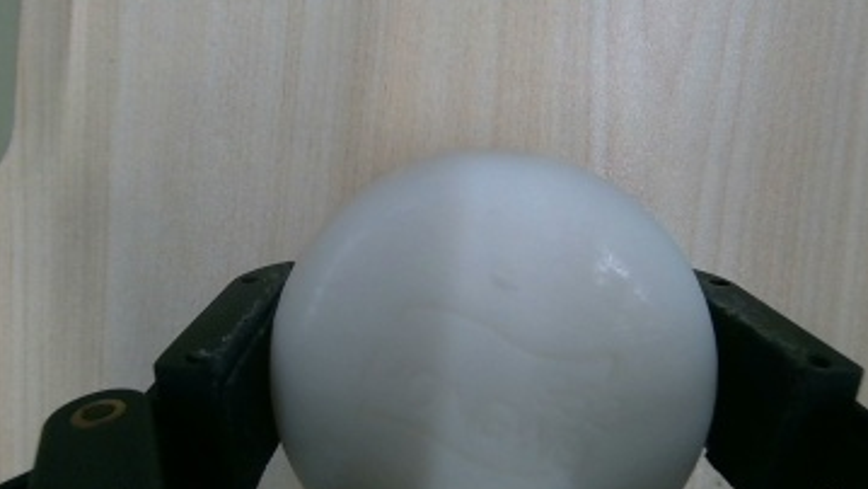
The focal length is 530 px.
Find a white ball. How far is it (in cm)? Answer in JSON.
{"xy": [492, 371], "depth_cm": 6.7}
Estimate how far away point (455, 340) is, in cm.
6.7
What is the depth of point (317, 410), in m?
0.071
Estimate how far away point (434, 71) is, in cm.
11.3
